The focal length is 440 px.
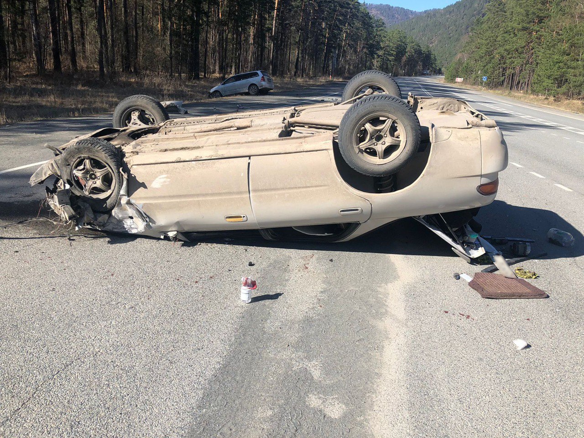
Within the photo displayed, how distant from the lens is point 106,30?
32.3 meters

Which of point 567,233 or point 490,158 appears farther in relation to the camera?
point 567,233

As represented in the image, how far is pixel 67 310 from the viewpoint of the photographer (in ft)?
12.0

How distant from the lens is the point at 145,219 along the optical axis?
187 inches

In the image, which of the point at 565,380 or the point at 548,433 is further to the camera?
the point at 565,380

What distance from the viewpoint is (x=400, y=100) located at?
4191 millimetres

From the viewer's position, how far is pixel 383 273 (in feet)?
14.8

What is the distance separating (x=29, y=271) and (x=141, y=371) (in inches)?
84.5

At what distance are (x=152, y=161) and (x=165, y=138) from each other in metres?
0.68

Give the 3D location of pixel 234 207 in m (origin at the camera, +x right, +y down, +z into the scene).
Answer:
(-0.59, -0.11, 4.47)

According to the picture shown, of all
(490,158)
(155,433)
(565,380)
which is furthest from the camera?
(490,158)

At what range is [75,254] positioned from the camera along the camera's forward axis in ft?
15.5

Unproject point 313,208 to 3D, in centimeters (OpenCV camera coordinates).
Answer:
(22, -11, 438)

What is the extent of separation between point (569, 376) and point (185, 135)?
173 inches

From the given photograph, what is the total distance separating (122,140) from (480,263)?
4.55m

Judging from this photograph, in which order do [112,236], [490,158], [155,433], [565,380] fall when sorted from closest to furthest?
1. [155,433]
2. [565,380]
3. [490,158]
4. [112,236]

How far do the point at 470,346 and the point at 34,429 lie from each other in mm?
2949

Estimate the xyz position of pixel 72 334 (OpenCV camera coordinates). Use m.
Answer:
(-1.68, 0.88, 3.33)

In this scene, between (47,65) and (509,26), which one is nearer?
(47,65)

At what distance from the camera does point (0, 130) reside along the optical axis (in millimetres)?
11758

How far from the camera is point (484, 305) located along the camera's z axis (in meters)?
3.97

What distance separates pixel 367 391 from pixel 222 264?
2.26 m

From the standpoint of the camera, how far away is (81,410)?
2.59m
